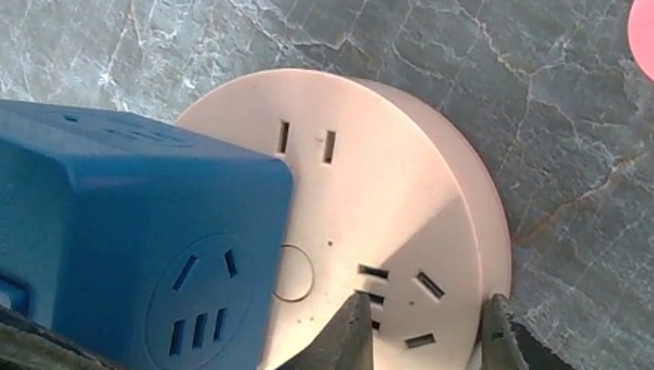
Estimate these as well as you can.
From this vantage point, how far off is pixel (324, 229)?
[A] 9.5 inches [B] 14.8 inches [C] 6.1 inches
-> C
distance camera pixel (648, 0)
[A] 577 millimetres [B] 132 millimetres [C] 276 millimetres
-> B
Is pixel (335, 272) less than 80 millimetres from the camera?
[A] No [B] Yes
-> A
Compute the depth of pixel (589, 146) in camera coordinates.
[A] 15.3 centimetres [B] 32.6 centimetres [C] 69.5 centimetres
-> A
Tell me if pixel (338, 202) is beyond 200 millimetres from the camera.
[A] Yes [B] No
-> B
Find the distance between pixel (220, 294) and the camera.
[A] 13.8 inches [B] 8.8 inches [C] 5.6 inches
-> C
